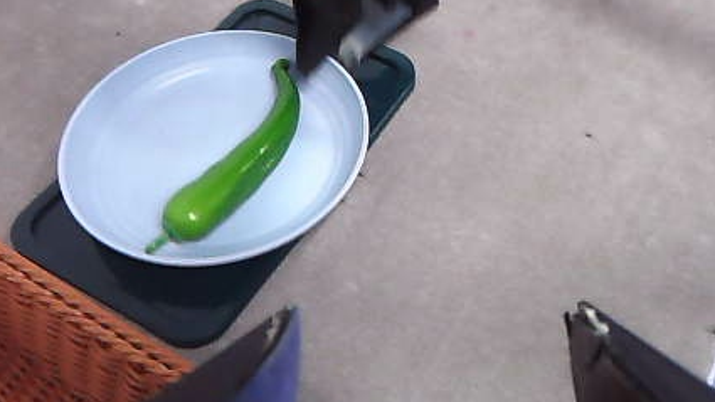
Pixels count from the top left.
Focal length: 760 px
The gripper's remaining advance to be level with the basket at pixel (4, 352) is 0.263 meters.
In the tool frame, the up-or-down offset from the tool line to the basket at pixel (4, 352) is 0.178 meters down.
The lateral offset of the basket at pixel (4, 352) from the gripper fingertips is 0.248 meters to the left.
